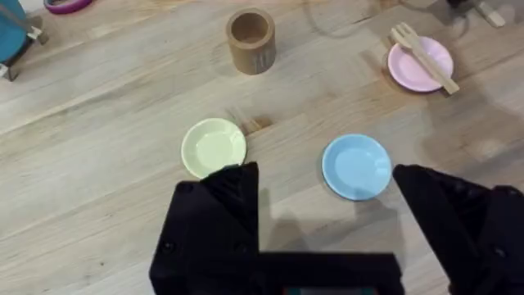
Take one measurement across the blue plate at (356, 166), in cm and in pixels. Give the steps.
Actual size ≈ 7.9 cm
Edges: (356, 133), (356, 200)
Size in the image = 200 − 133 = 67 px
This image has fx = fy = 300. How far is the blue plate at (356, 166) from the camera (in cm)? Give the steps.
Depth = focal length × actual size ÷ size in the image = 300 × 7.9 ÷ 67 = 35.4 cm
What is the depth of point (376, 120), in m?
0.37
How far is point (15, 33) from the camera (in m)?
0.41
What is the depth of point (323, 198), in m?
0.35
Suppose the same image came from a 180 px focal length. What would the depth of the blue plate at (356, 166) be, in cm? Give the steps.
Depth = focal length × actual size ÷ size in the image = 180 × 7.9 ÷ 67 = 21.2 cm
